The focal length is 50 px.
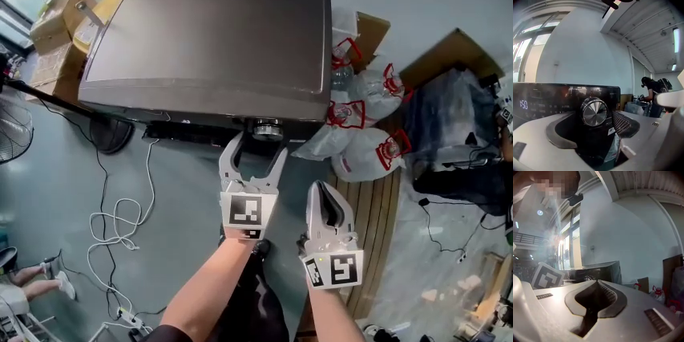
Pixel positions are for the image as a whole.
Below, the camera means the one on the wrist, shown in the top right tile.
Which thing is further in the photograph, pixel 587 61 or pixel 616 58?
pixel 616 58

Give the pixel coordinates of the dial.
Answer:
(594, 112)

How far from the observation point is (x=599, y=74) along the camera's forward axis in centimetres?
97.1

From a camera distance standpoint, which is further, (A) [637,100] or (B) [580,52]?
(A) [637,100]

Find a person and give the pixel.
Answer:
(653,93)

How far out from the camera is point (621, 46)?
1.299 metres

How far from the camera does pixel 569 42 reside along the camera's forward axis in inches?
27.91

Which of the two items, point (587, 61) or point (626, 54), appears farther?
point (626, 54)

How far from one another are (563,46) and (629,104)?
6.199 feet

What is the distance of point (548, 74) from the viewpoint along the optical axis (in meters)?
0.589

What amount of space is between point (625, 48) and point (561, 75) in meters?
2.013

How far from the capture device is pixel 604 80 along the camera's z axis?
1.018 meters

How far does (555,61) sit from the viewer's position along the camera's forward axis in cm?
63.4

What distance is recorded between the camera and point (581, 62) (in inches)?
32.51

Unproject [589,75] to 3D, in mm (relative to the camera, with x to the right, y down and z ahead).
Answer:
(-165, -174, 888)

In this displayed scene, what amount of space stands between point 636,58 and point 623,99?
2.122 m

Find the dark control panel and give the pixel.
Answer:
(537, 103)

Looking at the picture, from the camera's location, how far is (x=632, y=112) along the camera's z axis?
0.970m

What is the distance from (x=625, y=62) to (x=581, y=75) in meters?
1.320

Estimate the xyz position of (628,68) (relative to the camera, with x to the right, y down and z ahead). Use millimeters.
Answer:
(933, -527, 1392)
